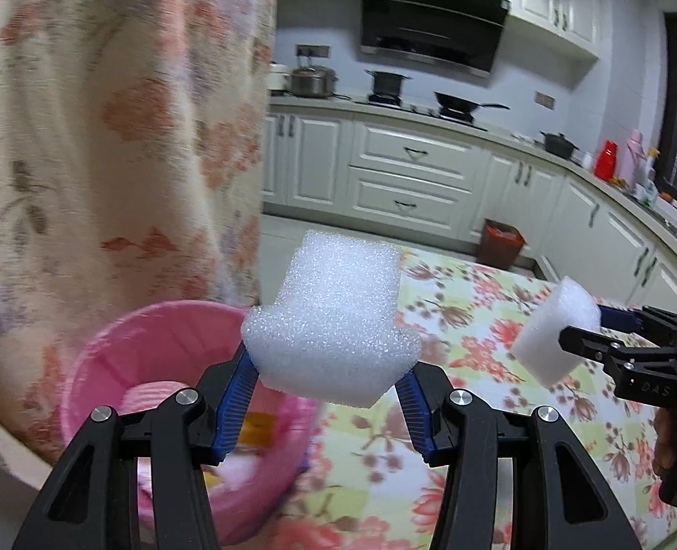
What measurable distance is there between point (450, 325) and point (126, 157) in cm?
47.0

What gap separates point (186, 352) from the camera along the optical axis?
0.334 metres

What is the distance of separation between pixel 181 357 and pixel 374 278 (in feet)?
1.034

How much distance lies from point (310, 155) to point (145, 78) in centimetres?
156.3

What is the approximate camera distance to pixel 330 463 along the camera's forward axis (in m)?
0.253

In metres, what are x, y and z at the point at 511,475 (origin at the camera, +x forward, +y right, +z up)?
(0.238, 0.193, -0.222)

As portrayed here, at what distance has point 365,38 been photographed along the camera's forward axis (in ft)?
5.049

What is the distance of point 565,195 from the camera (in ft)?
4.517

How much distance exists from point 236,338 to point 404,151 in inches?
60.11

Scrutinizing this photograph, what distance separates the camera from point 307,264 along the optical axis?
13.0 centimetres

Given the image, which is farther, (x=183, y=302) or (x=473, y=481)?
(x=183, y=302)

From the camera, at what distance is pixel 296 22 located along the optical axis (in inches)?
63.80

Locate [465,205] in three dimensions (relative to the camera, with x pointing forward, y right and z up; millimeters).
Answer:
(1644, 749, 406)

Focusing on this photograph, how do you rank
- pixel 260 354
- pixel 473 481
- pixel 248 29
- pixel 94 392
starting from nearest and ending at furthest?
1. pixel 473 481
2. pixel 260 354
3. pixel 94 392
4. pixel 248 29

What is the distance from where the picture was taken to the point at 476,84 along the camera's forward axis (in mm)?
1641

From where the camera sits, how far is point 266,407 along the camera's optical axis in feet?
1.146

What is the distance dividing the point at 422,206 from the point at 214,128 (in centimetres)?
150.2

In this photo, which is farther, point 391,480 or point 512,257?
point 512,257

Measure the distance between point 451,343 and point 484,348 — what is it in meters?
0.053

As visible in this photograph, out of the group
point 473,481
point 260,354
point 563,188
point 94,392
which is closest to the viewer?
point 473,481

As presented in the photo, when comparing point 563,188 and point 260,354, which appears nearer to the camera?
point 260,354

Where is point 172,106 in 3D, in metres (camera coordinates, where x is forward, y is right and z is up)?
(0.246, -0.174, 0.176)

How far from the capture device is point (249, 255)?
24.37 inches
